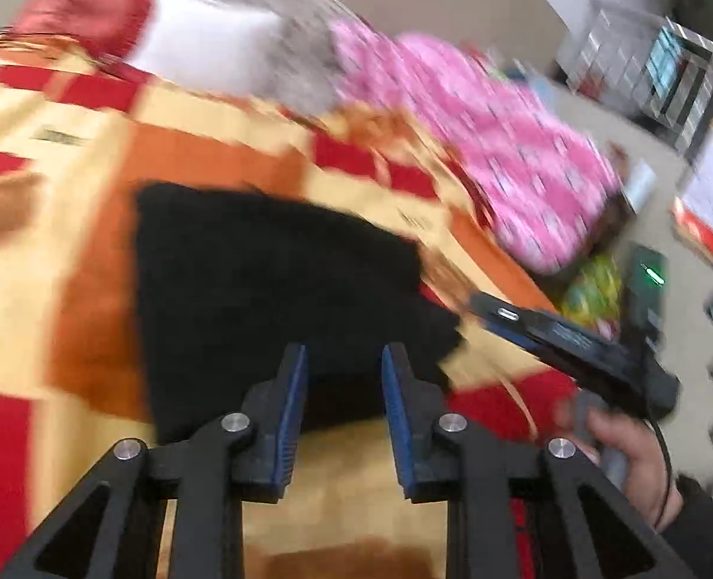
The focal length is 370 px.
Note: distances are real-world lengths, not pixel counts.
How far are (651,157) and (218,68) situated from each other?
75.34 inches

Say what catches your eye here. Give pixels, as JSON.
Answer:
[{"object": "patterned blanket", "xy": [9, 286]}]

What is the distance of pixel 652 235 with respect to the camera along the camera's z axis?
1.346 metres

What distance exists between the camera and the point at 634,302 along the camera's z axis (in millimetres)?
196

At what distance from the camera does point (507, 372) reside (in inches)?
12.75

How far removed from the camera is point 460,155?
108.8 centimetres

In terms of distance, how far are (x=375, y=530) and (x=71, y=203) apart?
0.306 meters

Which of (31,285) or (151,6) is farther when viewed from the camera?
(151,6)

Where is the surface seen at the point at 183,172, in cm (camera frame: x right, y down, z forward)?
(-17.1, -11.3, 31.9)

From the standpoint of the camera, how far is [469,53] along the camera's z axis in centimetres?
149.4

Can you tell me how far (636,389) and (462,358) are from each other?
160 mm

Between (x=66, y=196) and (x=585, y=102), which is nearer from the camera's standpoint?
(x=66, y=196)

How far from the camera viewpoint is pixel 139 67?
0.630 meters

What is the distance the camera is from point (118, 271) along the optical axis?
202 mm

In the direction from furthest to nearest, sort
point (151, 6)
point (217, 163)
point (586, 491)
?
point (151, 6) → point (217, 163) → point (586, 491)

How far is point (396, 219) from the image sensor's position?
1.641 ft

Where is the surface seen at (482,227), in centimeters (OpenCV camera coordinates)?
(27.4, -13.2, 74.9)

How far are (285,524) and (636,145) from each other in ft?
6.753
